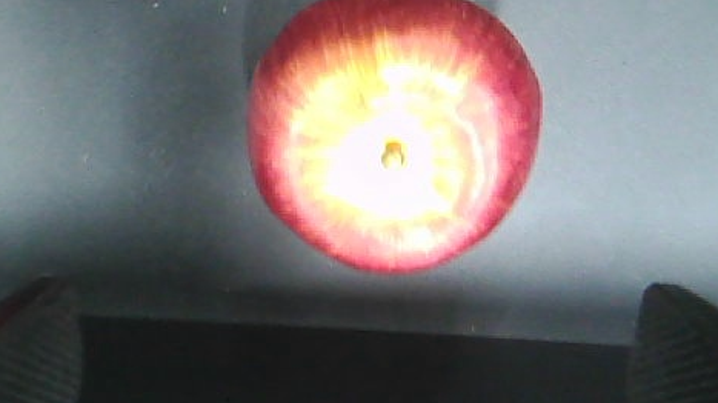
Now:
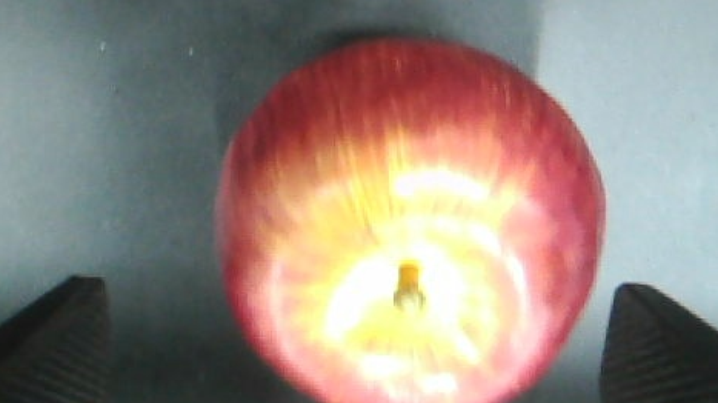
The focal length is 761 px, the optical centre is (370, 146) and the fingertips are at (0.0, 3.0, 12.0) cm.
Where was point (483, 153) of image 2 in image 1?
[444, 45]
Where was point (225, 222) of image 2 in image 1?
[255, 114]
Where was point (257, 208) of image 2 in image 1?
[281, 91]
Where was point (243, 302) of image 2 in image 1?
[270, 167]
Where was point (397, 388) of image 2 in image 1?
[384, 234]
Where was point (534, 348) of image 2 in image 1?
[488, 198]
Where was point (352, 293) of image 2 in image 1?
[351, 155]
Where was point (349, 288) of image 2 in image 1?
[349, 149]
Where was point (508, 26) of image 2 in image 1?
out of view
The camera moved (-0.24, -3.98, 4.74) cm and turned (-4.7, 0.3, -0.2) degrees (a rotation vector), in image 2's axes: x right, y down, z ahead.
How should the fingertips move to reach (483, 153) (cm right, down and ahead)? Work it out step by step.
Same point in image 1: (444, 45)
Lens distortion: small
Without the rotation = (444, 45) rotated by (4.7, -0.3, 0.2) degrees = (441, -19)
Disparity in y = -19 - 153 = -172 px
Pixels from centre = -19 - 146 = -165 px
Depth = (focal length * move down - pixels from centre * move ahead) / disparity = (761 * (-3.98) - (-165) * 4.74) / (-172) = (-3028.78 - (-782.1)) / (-172) = -2246.68 / (-172) = 13.1 cm
Right of the camera = (x - centre x) * depth / focal length = (483 - 370) * 13.1 / 761 = 1.9 cm
Down from the camera = (y - centre y) * depth / focal length = (153 - 146) * 13.1 / 761 = 0.1 cm
Offset = (right, down, depth) - fingertips = (1.9, 0.1, 13.1) - (0.0, 3.0, 12.0) = (1.9, -2.9, 1.1) cm
Between the fingers? no
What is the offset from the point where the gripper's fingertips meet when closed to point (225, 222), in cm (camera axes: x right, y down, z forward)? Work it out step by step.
Same point in image 1: (255, 114)
Lens distortion: small
Without the rotation = (255, 114) rotated by (4.7, -0.3, 0.2) degrees = (250, 51)
Disparity in y = 51 - 222 = -171 px
Pixels from centre = 51 - 146 = -95 px
Depth = (focal length * move down - pixels from centre * move ahead) / disparity = (761 * (-3.98) - (-95) * 4.74) / (-171) = (-3028.78 - (-450.3)) / (-171) = -2578.48 / (-171) = 15.1 cm
Right of the camera = (x - centre x) * depth / focal length = (225 - 370) * 15.1 / 761 = -2.9 cm
Down from the camera = (y - centre y) * depth / focal length = (222 - 146) * 15.1 / 761 = 1.5 cm
Offset = (right, down, depth) - fingertips = (-2.9, 1.5, 15.1) - (0.0, 3.0, 12.0) = (-2.9, -1.5, 3.1) cm
Between the fingers? no
